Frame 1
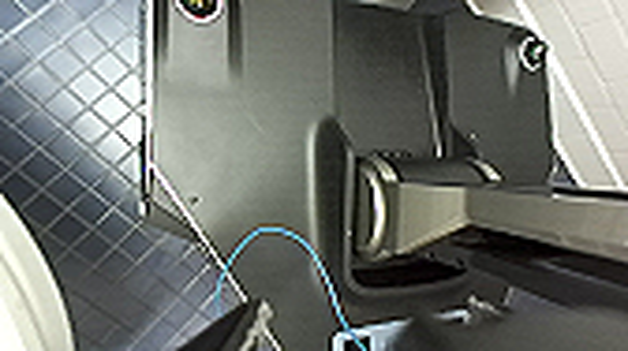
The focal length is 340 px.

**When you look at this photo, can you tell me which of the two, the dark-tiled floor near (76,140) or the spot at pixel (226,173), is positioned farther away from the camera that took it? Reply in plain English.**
Between the spot at pixel (226,173) and the dark-tiled floor near (76,140), the one that lies farther from the camera is the dark-tiled floor near (76,140).

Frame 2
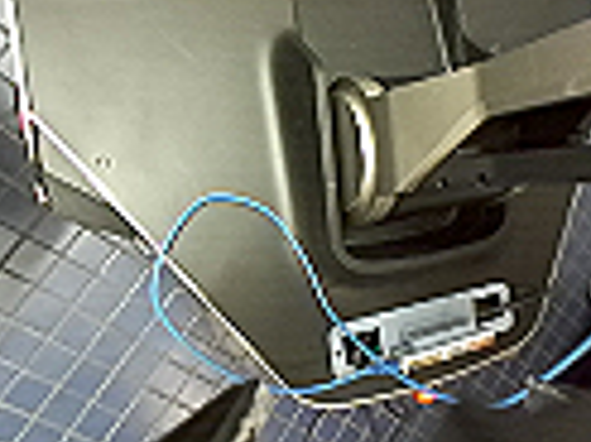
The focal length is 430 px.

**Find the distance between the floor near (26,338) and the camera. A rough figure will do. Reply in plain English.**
The depth of the floor near (26,338) is 24 inches.

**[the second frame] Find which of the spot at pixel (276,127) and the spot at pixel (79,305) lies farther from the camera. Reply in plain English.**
Looking at the spot at pixel (276,127) and the spot at pixel (79,305), the one further back is the spot at pixel (79,305).

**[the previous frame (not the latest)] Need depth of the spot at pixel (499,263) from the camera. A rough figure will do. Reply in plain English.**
The spot at pixel (499,263) appears at a camera distance of 10 inches.

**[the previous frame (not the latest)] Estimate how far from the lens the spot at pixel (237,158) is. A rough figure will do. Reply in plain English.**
The distance between the lens and the spot at pixel (237,158) is 15 inches.

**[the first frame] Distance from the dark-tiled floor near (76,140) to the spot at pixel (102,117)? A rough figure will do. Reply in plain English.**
The segment joining the spot at pixel (102,117) and the dark-tiled floor near (76,140) has a length of 2 inches.

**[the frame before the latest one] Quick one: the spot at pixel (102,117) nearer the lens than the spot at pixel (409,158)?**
No.

